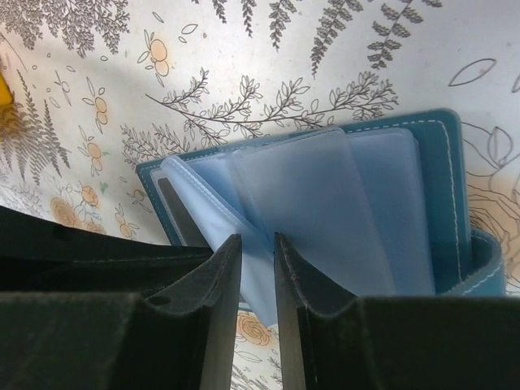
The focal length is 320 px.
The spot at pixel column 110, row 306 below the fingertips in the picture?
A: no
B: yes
B: yes

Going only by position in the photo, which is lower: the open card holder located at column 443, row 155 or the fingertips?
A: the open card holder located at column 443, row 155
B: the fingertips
B: the fingertips

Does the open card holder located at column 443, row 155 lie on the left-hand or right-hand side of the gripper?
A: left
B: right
B: right

